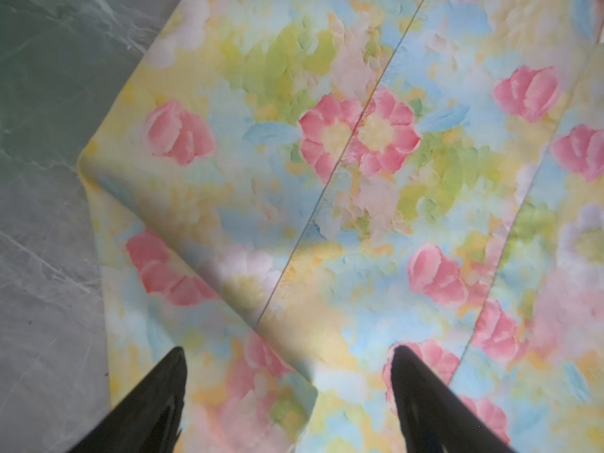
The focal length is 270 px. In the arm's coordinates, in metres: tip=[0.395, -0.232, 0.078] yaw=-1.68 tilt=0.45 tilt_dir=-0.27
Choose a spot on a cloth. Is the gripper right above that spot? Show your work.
Cloth: at (378, 163)
Spot straight below the gripper: (284, 298)
Gap right in the picture ≈ 0.055 m
Gap up in the picture ≈ 0.074 m
Picture right, in the arm's axes = (cos(yaw), sin(yaw)) = (cos(-1.68), sin(-1.68)) = (-0.109, -0.994)
Picture up, in the arm's axes = (-sin(yaw), cos(yaw)) = (0.994, -0.109)
Move = gap right × picture right + gap up × picture up = 0.055 × (-0.109, -0.994) + 0.074 × (0.994, -0.109) = (0.068, -0.063) m
Target = tip + move = (0.395, -0.232) + (0.068, -0.063) = (0.463, -0.295) m
Distance to move = √(0.068² + (-0.063)²) = 0.093 m
Lined up (within 0.02 m)? 0.093 ≥ 0.02, so no
